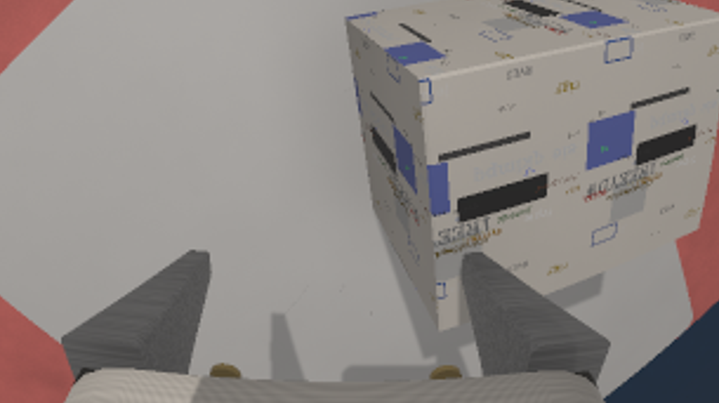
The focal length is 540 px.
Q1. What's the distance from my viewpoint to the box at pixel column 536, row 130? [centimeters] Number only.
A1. 12.9

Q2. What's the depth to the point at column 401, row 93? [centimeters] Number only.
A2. 13.2

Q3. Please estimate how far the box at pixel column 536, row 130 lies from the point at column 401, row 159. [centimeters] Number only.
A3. 3.9

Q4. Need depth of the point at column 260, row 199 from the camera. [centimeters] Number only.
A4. 20.5

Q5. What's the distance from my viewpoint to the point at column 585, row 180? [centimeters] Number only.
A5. 14.2

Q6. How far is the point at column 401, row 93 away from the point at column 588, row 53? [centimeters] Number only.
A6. 4.9

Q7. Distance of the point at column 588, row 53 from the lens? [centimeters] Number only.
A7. 12.2

